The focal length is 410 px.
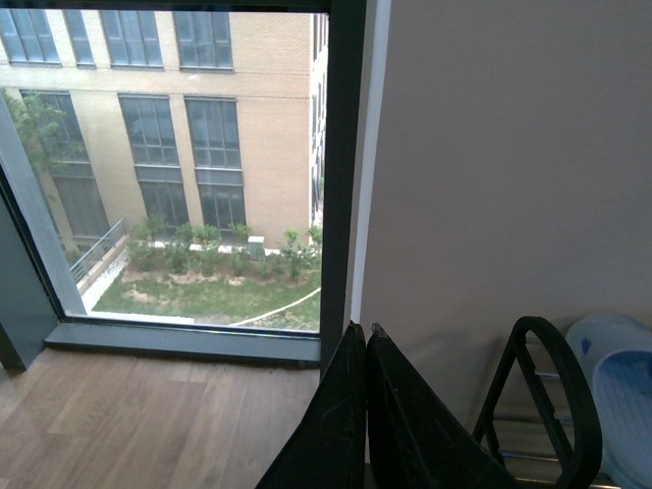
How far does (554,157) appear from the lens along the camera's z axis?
43.2 centimetres

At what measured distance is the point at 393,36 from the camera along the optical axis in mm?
376

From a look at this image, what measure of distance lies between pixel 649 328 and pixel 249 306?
34.52 inches

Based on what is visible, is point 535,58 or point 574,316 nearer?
point 535,58

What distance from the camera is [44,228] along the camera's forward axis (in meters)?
1.014

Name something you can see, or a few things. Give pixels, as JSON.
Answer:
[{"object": "window", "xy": [172, 162]}]

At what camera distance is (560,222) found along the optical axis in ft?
1.551

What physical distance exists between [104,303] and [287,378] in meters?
0.580

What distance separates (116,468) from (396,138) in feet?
2.966

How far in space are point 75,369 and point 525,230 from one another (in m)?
1.147

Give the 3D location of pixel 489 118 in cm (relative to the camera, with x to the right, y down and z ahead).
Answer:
(16.8, -13.3, 41.3)

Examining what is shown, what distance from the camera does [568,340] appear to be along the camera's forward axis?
49.2cm

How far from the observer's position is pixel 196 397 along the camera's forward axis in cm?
102.6

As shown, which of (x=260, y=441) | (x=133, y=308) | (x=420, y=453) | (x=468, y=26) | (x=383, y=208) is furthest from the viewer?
(x=133, y=308)

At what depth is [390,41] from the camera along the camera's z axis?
0.379 meters

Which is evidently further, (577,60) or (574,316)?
(574,316)

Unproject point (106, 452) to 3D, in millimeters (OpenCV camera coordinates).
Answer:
(-488, 454, 896)

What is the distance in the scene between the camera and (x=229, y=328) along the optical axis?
1174 mm
